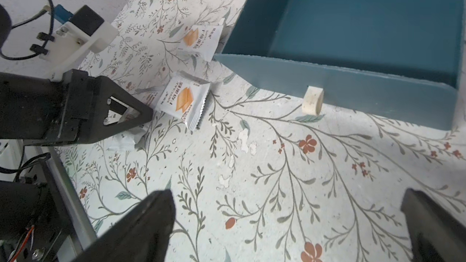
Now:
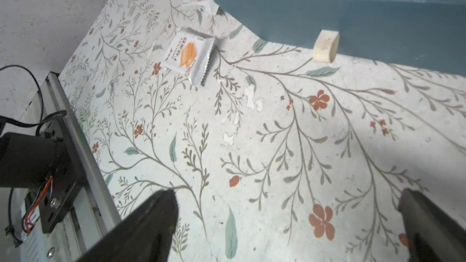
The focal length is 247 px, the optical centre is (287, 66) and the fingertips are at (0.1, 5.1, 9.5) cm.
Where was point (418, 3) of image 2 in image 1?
[383, 78]
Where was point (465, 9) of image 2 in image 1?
[415, 85]
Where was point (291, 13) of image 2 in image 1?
[282, 73]
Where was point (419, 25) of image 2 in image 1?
[385, 91]
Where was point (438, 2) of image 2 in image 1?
[397, 79]
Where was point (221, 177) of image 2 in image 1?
[217, 219]
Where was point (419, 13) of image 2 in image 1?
[385, 84]
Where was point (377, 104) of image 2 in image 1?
[357, 148]
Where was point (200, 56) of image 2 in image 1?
[196, 101]
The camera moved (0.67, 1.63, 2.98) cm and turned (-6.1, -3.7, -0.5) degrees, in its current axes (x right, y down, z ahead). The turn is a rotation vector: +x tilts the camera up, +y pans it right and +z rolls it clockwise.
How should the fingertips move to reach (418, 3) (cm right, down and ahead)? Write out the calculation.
In image 1: (383, 78)
Lens distortion: small, but non-square pixels can throw off triangulation
Depth ≈ 10.5 cm
Right of the camera ≈ 5.6 cm
Down from the camera ≈ -2.5 cm
From the fingertips = (right, down, depth) - fingertips = (5.6, -2.5, 10.5) - (0.1, 5.1, 9.5) = (5.5, -7.6, 1.0) cm
Would closing now pinch that exact spot? no
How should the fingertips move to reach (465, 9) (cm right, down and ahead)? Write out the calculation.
In image 1: (415, 85)
Lens distortion: small, but non-square pixels can throw off triangulation
Depth ≈ 9.6 cm
Right of the camera = (x - centre x) · depth / focal length = (465 - 287) · 9.6 / 247 = 6.9 cm
Down from the camera = (y - centre y) · depth / focal length = (9 - 66) · 9.6 / 247 = -2.2 cm
From the fingertips = (right, down, depth) - fingertips = (6.9, -2.2, 9.6) - (0.1, 5.1, 9.5) = (6.8, -7.3, 0.1) cm
Would closing now pinch that exact spot? no
